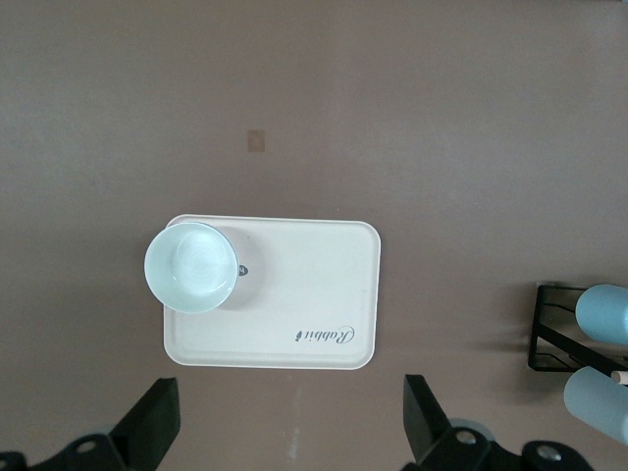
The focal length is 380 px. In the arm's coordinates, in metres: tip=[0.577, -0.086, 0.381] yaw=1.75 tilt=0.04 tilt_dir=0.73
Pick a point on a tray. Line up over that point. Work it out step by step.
Tray: pixel (294, 294)
Spot straight below the gripper: (303, 249)
Offset right in the picture: about -0.014 m
Offset up in the picture: about -0.068 m
Picture right, in the arm's axes = (cos(yaw), sin(yaw)) = (cos(1.75), sin(1.75)) = (-0.178, 0.984)
Picture up, in the arm's axes = (-sin(yaw), cos(yaw)) = (-0.984, -0.178)
Move = offset right * picture right + offset up * picture up = -0.014 * (-0.178, 0.984) + (-0.068) * (-0.984, -0.178) = (0.069, -0.002) m
New position = tip + move = (0.577, -0.086) + (0.069, -0.002) = (0.646, -0.088) m
Distance to move = sqrt(0.069^2 + (-0.002)^2) = 0.069 m
Lined up already (within 0.02 m)? 0.069 >= 0.02, so no
